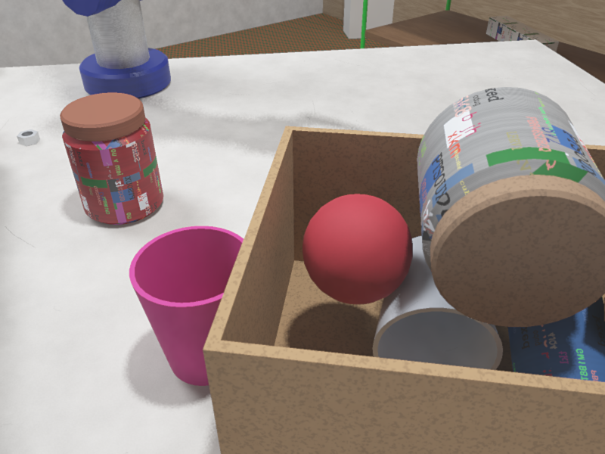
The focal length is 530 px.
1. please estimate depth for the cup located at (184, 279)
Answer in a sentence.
The cup located at (184, 279) lies at roughly 13.9 in from the camera.
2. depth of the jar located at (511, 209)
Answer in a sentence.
As far as I can tell, the jar located at (511, 209) is 8.8 in from the camera.
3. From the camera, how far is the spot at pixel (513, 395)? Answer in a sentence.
The z-distance from the camera to the spot at pixel (513, 395) is 8.0 in.
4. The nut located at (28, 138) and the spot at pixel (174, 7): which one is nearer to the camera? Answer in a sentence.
Of the nut located at (28, 138) and the spot at pixel (174, 7), the shallower in depth is the nut located at (28, 138).
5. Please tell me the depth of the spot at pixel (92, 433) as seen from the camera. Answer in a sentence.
The depth of the spot at pixel (92, 433) is 12.4 in.
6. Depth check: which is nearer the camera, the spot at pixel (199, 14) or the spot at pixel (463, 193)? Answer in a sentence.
Between the spot at pixel (199, 14) and the spot at pixel (463, 193), the one that comes first in depth is the spot at pixel (463, 193).
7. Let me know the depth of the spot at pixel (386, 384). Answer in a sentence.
The z-distance from the camera to the spot at pixel (386, 384) is 8.2 in.
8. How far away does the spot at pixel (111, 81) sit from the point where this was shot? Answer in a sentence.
The z-distance from the camera to the spot at pixel (111, 81) is 26.7 in.
